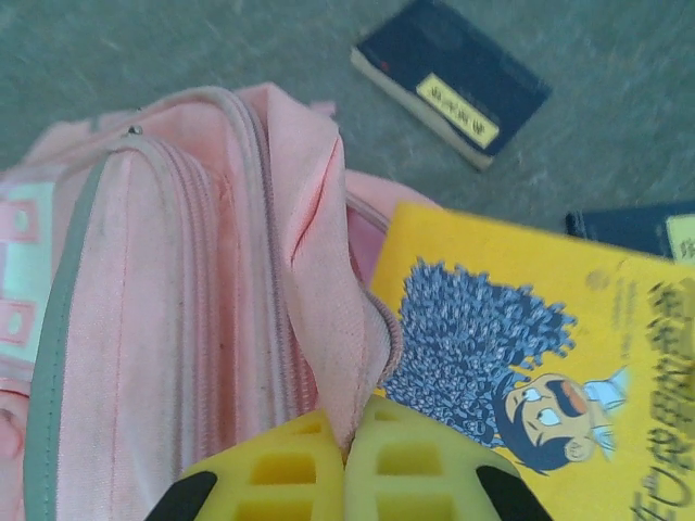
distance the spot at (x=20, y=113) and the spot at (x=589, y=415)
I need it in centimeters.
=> 52.5cm.
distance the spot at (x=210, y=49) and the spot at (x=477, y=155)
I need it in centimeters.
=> 29.9cm.
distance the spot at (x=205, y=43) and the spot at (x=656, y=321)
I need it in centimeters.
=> 46.1cm.
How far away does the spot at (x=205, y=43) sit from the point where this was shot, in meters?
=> 0.446m.
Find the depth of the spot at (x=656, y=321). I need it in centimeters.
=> 19.0cm.
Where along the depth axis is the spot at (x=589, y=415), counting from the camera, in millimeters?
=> 190mm.
